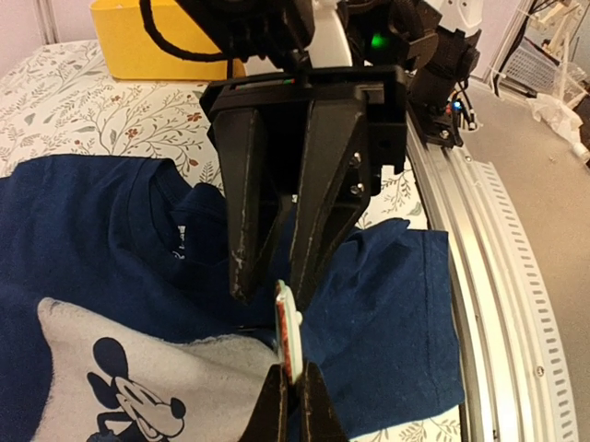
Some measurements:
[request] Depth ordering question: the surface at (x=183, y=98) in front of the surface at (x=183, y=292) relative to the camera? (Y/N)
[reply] N
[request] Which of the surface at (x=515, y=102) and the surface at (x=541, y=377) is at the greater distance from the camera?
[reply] the surface at (x=515, y=102)
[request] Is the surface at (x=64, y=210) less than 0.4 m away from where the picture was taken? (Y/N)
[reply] Y
